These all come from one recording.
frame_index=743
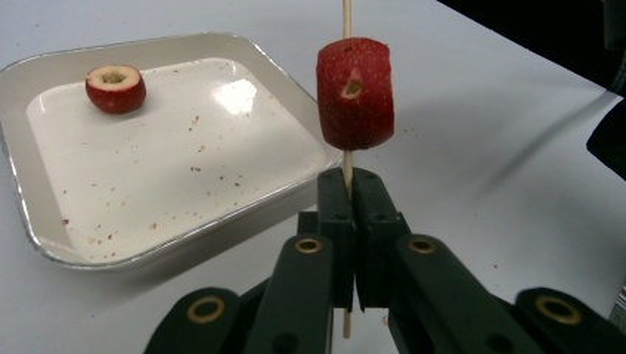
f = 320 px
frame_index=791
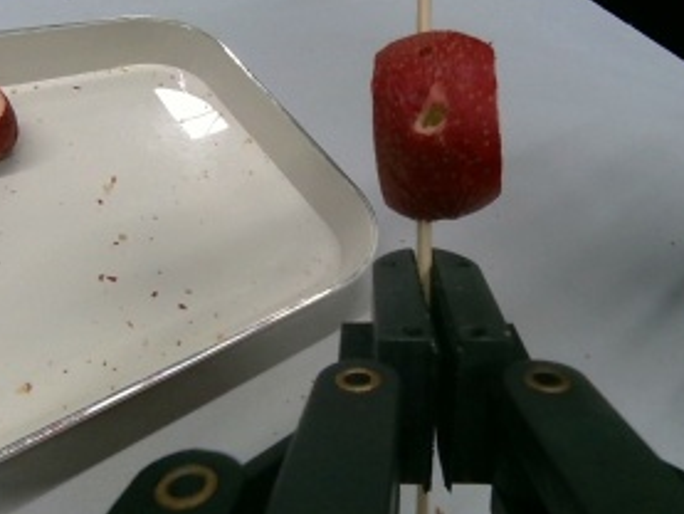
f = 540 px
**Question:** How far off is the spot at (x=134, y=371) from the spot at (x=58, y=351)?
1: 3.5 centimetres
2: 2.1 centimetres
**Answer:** 2

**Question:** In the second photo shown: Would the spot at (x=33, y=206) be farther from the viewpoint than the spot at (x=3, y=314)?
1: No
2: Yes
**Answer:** 2

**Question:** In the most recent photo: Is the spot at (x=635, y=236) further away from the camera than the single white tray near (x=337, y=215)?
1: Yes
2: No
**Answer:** 1

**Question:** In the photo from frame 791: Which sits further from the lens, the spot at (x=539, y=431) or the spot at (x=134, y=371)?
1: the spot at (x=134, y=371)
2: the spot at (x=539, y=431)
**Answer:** 1

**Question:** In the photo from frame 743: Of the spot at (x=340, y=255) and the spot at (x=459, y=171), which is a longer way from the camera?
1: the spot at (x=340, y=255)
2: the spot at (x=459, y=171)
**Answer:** 2

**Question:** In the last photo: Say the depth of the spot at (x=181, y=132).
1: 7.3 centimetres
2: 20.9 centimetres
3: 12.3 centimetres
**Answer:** 2

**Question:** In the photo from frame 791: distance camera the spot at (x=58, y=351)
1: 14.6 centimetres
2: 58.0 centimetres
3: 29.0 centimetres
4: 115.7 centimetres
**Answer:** 1

